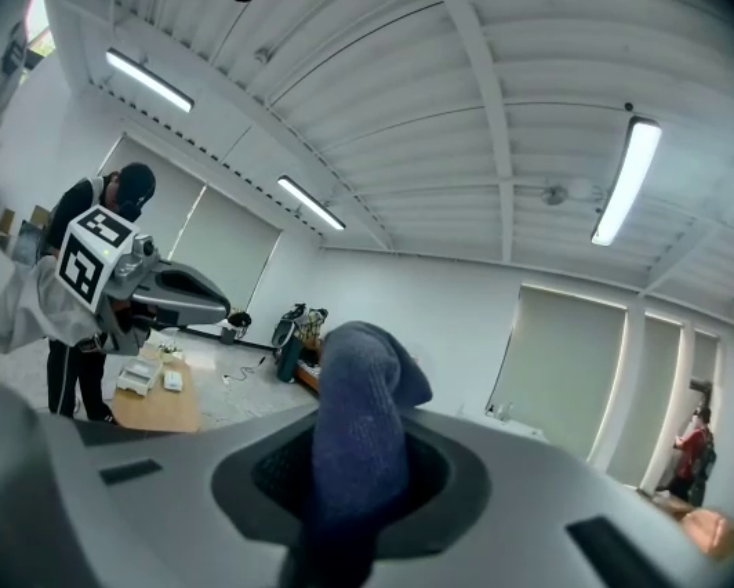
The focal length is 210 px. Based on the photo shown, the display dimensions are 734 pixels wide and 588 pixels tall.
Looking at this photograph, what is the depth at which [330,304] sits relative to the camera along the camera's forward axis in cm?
399.0

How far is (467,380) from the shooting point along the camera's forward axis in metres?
2.358

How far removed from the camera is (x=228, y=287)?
341.3 cm

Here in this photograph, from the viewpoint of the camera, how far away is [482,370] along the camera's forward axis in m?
2.312

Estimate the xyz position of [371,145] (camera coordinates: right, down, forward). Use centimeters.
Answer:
(5.6, -137.0, 169.5)

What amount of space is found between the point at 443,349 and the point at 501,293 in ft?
3.525

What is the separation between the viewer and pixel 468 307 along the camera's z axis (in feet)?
8.766

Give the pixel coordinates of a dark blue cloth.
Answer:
(359,398)

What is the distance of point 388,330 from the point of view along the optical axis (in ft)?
10.432

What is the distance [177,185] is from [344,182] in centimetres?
277.3

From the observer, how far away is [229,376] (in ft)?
7.251

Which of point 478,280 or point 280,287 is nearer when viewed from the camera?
point 478,280

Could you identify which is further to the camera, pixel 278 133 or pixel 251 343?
pixel 251 343

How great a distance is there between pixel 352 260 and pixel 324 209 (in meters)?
1.620

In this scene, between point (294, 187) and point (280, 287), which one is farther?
point (280, 287)

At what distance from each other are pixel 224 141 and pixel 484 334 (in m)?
4.261

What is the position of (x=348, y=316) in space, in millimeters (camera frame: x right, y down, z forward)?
(-329, 406, 3664)

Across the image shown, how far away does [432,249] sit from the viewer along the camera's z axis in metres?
3.006
